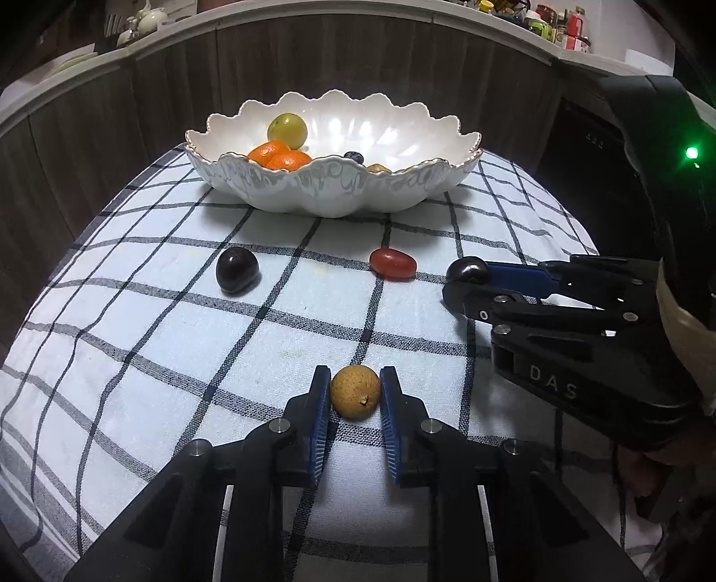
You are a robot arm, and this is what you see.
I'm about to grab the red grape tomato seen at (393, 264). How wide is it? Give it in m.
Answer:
0.019 meters
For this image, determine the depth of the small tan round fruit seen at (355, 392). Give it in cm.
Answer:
10.2 centimeters
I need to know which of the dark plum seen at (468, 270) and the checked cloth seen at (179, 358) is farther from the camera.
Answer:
The dark plum
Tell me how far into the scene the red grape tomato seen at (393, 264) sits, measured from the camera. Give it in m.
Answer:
0.168 meters
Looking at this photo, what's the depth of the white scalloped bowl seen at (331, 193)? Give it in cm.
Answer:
15.4 centimeters
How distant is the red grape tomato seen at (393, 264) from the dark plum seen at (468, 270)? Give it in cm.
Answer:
4.6 centimeters
